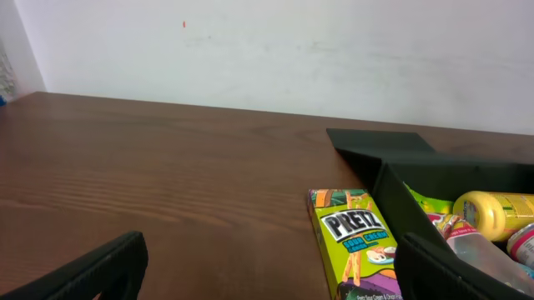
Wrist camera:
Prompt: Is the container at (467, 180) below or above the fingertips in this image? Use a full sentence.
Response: The container at (467, 180) appears above the fingertips in the image.

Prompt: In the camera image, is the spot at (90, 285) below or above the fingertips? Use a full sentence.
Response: The spot at (90, 285) appears below the fingertips in the camera image.

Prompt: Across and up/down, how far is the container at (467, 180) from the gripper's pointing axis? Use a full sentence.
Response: To center the container at (467, 180) on the tool axis, the gripper moves 25.2cm to the right and 11.2cm down.

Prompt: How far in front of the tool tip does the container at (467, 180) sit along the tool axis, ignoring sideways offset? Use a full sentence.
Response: For the fingertips to be even with the container at (467, 180), the arm must advance 22.0cm.

